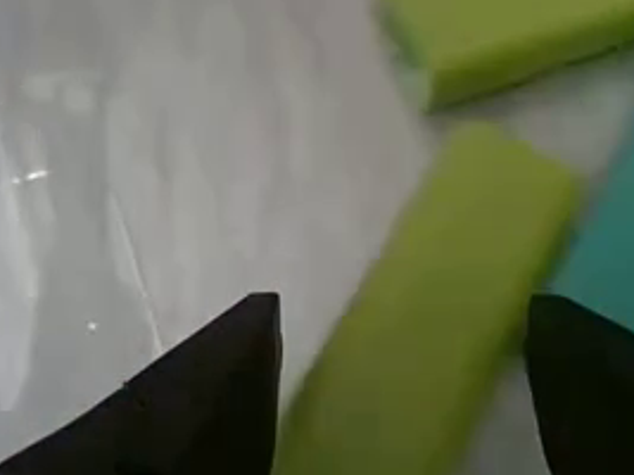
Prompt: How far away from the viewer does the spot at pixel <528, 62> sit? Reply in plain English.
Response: The camera is 143 mm from the spot at pixel <528, 62>.

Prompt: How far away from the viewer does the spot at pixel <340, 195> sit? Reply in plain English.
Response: The camera is 142 mm from the spot at pixel <340, 195>.

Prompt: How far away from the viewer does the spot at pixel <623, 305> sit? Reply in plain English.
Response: The camera is 118 mm from the spot at pixel <623, 305>.

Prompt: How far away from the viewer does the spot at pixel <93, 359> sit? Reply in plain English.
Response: The camera is 128 mm from the spot at pixel <93, 359>.

